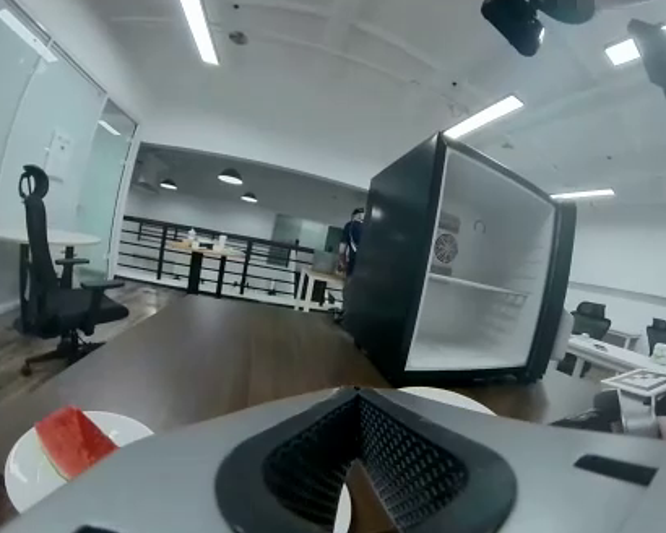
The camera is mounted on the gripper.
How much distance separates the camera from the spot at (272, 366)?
45.8 cm
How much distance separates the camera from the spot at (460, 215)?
65.8 cm
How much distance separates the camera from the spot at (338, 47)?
261.8 cm
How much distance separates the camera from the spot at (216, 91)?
307.6 cm
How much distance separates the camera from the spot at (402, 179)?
52.0 cm
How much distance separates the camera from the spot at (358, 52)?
263.0 cm
